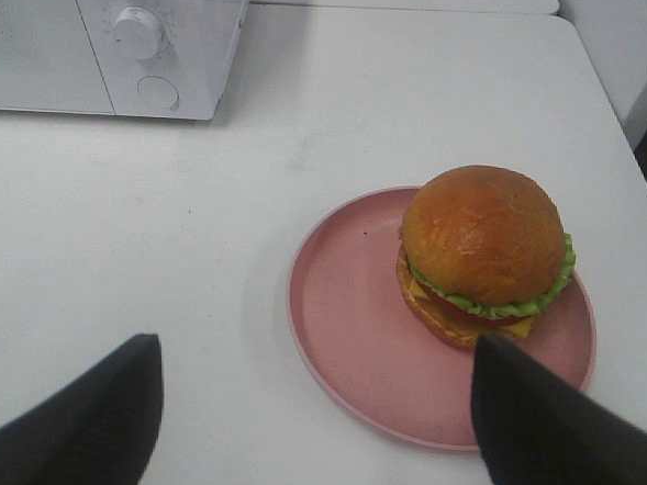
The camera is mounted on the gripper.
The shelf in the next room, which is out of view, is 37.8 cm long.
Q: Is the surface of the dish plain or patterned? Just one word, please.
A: Plain
Q: Compare the depth of pixel <278, 245> and pixel <26, 351>; which is closer to the camera? Answer in a sentence.
A: Between pixel <278, 245> and pixel <26, 351>, the lens is nearest to pixel <26, 351>.
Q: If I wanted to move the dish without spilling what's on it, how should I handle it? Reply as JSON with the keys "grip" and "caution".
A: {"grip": "hold it firmly by the rim", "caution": "keep it level and move slowly, since the load sits off to one side"}
Q: Could you check if the burger at <486, 257> is closer to the camera than 200 millimetres? Write 1 for yes and 0 for no.
A: 0
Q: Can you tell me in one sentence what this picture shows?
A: A burger with lettuce sits on a pink plate on a white surface, with a grey object with a round knob behind it and dark gripper fingers at the bottom edge.
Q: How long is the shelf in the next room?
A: The shelf in the next room is 37.8 cm long.
